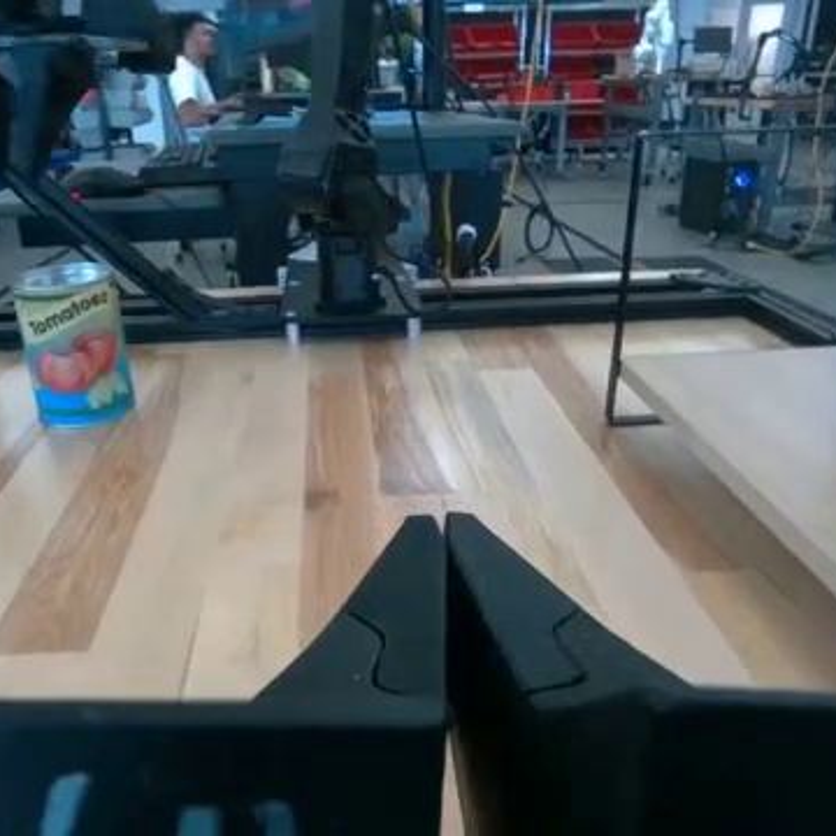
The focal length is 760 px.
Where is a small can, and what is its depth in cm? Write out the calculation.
Pixel: (66, 298)
Opposite edges: (62, 264), (86, 425)
Size in the image = sqrt((86 - 62)^2 + (425 - 264)^2) = 163 px
Physical size ≈ 11.0 cm
Distance = focal length * physical size / size in the image = 760 * 11.0 / 163 = 51.3 cm
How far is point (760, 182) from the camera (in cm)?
393.5
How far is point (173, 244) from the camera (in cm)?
109.4
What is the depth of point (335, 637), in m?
0.068
